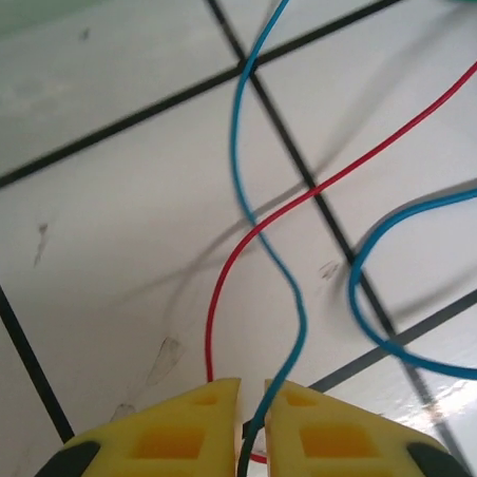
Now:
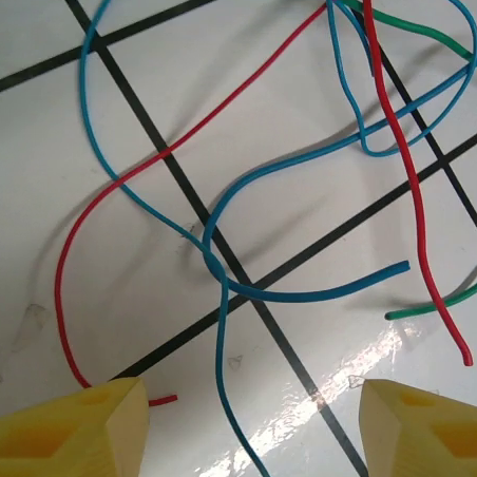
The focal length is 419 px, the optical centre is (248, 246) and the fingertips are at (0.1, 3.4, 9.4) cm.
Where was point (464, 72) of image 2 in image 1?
out of view
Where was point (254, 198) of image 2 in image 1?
[408, 239]
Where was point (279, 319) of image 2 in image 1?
[428, 376]
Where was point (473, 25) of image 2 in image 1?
out of view
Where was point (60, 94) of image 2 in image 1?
[205, 121]
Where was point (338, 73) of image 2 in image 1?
out of view
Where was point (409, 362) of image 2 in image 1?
out of view
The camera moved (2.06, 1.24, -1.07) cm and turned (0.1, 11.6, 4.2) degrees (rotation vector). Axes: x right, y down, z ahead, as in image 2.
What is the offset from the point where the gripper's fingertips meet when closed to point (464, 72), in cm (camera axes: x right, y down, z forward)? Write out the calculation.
Same point in image 1: out of view, so can't triangulate
Estimated depth ≈ 17.1 cm
Right of the camera ≈ 9.0 cm
Down from the camera ≈ -7.2 cm
Offset = (right, down, depth) - fingertips = (9.0, -7.2, 17.1) - (0.1, 3.4, 9.4) = (8.9, -10.6, 7.7) cm
Between the fingers? no
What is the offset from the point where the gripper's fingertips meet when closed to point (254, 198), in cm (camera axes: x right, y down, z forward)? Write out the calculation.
Same point in image 1: (408, 239)
Lens distortion: small
Without the rotation = (408, 239) rotated by (-0.1, -11.6, -4.2) degrees = (316, 232)
Shift in x = 316 - 254 = 62 px
Pixels from centre = 316 - 248 = 68 px
Depth = (focal length * move right - pixels from centre * move ahead) / shift = (419 * 2.06 - 68 * (-1.07)) / 62 = (863.14 - (-72.76)) / 62 = 935.9 / 62 = 15.1 cm
Right of the camera = (x - centre x) * depth / focal length = (254 - 248) * 15.1 / 419 = 0.2 cm
Down from the camera = (y - centre y) * depth / focal length = (198 - 246) * 15.1 / 419 = -1.7 cm
Offset = (right, down, depth) - fingertips = (0.2, -1.7, 15.1) - (0.1, 3.4, 9.4) = (0.1, -5.1, 5.7) cm
Between the fingers? no
